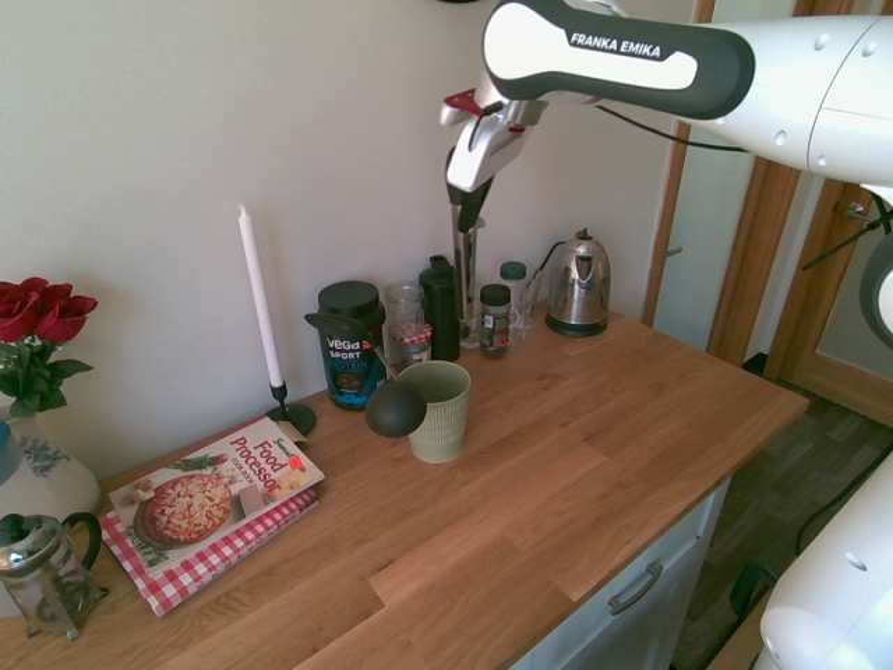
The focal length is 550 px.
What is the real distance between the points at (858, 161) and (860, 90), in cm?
4.8
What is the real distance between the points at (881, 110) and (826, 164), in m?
0.049
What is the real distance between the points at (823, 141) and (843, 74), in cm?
4.3
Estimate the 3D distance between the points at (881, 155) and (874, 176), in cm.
2.1
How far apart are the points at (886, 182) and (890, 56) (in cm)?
8.3
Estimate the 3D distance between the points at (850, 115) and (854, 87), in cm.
1.8
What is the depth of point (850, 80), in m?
0.371
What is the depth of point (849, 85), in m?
0.372
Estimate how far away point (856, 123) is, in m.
0.374
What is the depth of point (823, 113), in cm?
38.6
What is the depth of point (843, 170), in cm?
40.3
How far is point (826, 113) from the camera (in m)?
0.384
